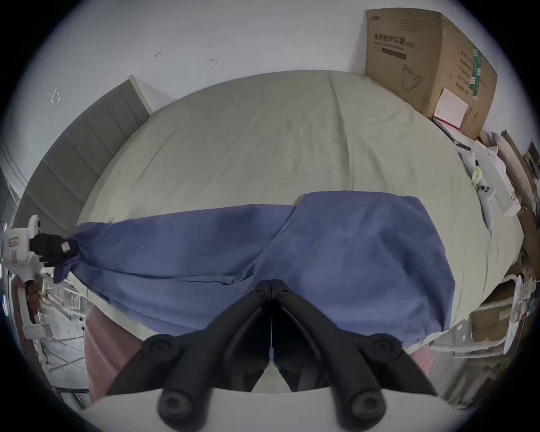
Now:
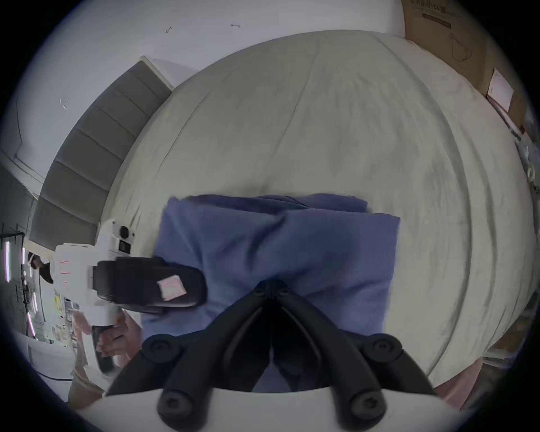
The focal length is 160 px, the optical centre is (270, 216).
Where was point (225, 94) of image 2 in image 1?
[189, 132]
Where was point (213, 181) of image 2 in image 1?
[169, 200]
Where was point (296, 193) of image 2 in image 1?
[214, 208]
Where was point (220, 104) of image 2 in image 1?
[183, 140]
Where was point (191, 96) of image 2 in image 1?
[164, 127]
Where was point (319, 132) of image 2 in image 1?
[238, 167]
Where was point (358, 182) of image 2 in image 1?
[253, 200]
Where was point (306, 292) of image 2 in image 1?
[212, 266]
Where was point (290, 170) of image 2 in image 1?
[214, 193]
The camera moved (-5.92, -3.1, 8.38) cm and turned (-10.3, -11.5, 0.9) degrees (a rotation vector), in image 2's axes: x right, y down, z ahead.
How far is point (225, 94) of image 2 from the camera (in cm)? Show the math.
In image 1: (189, 132)
Lens distortion: too large to triangulate
Depth by eye ≈ 28.6 cm
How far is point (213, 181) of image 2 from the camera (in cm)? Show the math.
In image 1: (169, 200)
Lens distortion: too large to triangulate
Depth by eye ≈ 19.0 cm
